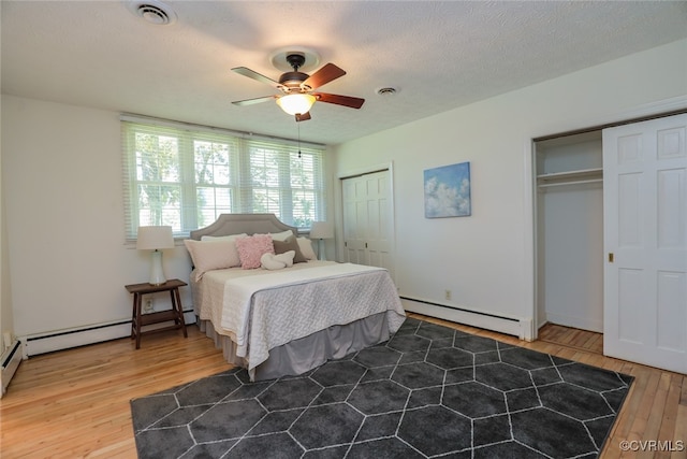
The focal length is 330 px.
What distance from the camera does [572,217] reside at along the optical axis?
3643 millimetres

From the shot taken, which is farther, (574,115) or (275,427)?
(574,115)

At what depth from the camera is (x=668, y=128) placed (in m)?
2.54

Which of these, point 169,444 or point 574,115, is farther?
point 574,115

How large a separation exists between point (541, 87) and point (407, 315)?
293 centimetres

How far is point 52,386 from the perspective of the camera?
2.61 metres

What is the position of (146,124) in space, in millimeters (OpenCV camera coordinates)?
(-2268, -1211, 3816)

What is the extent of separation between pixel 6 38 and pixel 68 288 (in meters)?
2.33

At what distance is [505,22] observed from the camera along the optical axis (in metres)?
2.15

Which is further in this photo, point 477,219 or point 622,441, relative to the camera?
point 477,219

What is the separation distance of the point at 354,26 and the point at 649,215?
8.85 ft

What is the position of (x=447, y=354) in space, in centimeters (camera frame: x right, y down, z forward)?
(94, 114, 302)

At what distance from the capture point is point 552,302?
3.86 metres

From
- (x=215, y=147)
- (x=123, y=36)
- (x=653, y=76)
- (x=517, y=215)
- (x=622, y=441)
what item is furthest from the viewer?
(x=215, y=147)

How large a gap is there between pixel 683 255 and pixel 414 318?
99.7 inches

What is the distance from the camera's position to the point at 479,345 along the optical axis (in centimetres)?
321

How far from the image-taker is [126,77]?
2799 mm

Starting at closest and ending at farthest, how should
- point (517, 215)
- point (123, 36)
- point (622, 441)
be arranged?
1. point (622, 441)
2. point (123, 36)
3. point (517, 215)

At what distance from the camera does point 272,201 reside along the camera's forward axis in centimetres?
488

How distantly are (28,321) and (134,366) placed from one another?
4.16 feet

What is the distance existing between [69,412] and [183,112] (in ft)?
9.59

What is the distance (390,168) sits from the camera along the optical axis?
4.60m

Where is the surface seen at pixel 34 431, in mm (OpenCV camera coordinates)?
(-1882, 1231, 2021)
